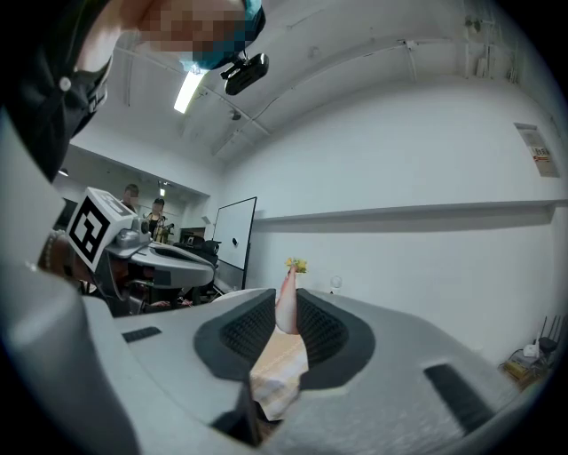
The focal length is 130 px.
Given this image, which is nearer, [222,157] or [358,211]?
[358,211]

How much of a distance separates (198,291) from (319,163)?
6.152 ft

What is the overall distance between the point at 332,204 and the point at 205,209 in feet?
10.293

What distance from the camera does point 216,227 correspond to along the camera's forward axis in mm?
2375

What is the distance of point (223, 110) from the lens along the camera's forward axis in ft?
6.445

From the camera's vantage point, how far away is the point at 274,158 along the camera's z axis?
194.1cm

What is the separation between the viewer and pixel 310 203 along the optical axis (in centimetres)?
133.4

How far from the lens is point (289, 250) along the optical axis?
1546mm

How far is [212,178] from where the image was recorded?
3.126m

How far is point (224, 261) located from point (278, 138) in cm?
217.8

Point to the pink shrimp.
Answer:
(287,306)

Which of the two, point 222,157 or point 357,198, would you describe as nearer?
point 357,198

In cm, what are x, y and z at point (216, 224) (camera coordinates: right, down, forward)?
(-129.0, 0.5, 240.4)

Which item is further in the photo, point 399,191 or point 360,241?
point 360,241

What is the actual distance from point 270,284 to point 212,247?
838 millimetres

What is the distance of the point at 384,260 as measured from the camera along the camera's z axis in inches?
35.72

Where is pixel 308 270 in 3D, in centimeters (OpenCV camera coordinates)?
(24.4, 47.8, 133.0)

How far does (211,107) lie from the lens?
1.879m
